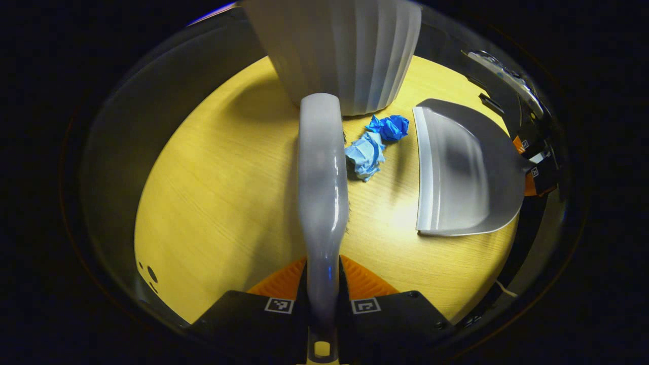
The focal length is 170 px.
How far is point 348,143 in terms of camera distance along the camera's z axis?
0.201 metres

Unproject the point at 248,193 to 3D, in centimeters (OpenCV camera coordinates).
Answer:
(-9.3, 1.3, 18.7)

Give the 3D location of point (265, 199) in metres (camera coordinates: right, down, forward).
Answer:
(-0.069, 0.021, 0.183)

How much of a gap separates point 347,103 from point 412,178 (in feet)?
0.435

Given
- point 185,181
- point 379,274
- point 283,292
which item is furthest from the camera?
point 185,181

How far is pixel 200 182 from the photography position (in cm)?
19.8

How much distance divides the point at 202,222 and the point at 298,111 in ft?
0.779

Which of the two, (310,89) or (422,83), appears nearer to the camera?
(310,89)

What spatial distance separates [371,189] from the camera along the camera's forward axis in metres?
0.178

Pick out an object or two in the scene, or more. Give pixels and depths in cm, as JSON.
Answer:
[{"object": "broom", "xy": [322, 192], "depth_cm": 9.5}]

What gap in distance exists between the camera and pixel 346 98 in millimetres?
168

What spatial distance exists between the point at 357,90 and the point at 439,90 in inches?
10.12

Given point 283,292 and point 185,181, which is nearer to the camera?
point 283,292

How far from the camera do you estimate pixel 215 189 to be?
0.193 m

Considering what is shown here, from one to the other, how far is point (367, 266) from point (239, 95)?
1.333 ft

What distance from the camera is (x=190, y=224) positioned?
178mm

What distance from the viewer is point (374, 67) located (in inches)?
4.63

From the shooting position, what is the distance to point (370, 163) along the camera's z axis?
0.548 feet
